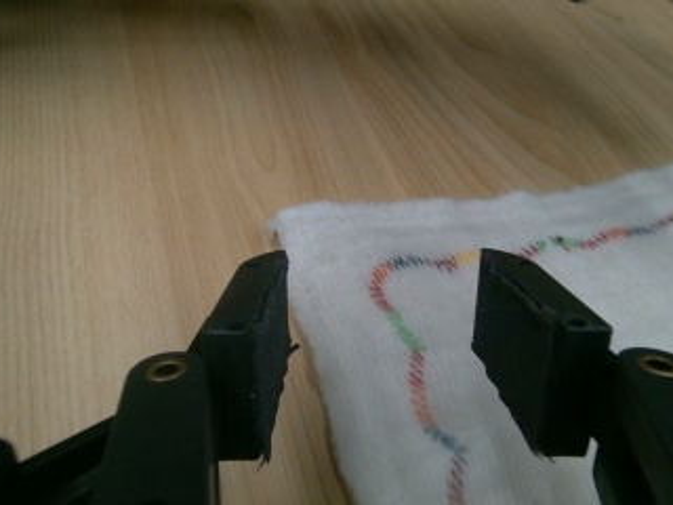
| pixel column 329, row 205 depth from viewpoint (millimetres) | 173 |
| farther item, pixel column 444, row 348 vs the cloth at pixel column 657, row 274 | cloth at pixel column 657, row 274 |
| pixel column 570, row 386 depth estimate (millimetres) | 71 |
| spatial distance the cloth at pixel column 657, row 274 to pixel column 570, row 386 (millimetres) | 132 |
| extra camera distance pixel column 146, row 337 compared to pixel column 570, row 312 (millimetres) | 68 |
| pixel column 215, row 344 distance from viewpoint (millimetres) | 69 |
